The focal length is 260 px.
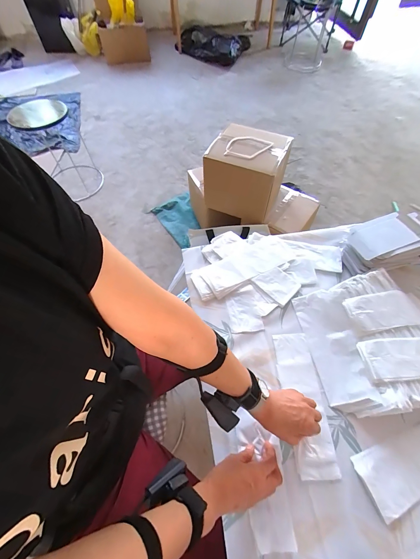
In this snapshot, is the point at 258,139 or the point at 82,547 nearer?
the point at 82,547

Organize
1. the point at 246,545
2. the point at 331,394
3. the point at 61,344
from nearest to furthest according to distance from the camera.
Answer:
1. the point at 61,344
2. the point at 246,545
3. the point at 331,394

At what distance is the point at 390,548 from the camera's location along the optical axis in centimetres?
43.1

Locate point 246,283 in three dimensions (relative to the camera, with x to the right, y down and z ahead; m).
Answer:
(0.095, 0.009, 0.679)

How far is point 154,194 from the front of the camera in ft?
5.346

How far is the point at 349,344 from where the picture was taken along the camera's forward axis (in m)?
0.569

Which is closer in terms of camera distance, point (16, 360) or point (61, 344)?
point (16, 360)

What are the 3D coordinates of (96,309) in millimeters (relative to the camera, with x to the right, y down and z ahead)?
(-122, 32, 277)

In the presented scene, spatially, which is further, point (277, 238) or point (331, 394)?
point (277, 238)

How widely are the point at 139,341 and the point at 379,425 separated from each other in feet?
1.700

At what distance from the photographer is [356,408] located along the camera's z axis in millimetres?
523

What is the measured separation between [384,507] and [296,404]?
0.231 meters

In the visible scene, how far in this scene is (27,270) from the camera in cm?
19.9

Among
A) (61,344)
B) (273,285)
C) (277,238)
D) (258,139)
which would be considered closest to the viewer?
(61,344)

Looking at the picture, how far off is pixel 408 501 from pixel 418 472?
5.5 centimetres

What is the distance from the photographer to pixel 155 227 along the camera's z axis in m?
1.508

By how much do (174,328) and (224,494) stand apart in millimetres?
280

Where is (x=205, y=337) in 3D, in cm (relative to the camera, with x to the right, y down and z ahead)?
(-0.7, 8.1, 36.2)

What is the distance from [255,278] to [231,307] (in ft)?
0.343

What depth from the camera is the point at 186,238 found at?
1416mm

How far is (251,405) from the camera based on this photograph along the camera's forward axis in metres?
0.424

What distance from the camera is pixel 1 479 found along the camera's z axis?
0.184 m

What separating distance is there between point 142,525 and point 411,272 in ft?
2.664
